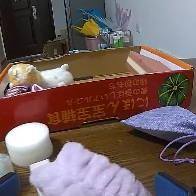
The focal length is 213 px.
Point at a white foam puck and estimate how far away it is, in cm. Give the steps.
Pixel: (28, 139)
Edge pixels: (7, 151), (50, 137)
Size in pixels = sqrt((50 - 7)^2 + (151 - 137)^2) = 45 px
Real size ≈ 5.6 cm
Distance from the camera = focal length * real size / size in pixels = 213 * 5.6 / 45 = 26.5 cm
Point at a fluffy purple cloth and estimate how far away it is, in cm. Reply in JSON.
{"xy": [93, 195], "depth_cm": 14.1}
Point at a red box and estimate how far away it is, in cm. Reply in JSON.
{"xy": [89, 108], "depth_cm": 30.2}
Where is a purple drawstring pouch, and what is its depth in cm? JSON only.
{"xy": [174, 125], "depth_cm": 22.9}
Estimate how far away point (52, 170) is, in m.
0.160
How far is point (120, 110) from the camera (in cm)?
31.2
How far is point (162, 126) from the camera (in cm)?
23.6
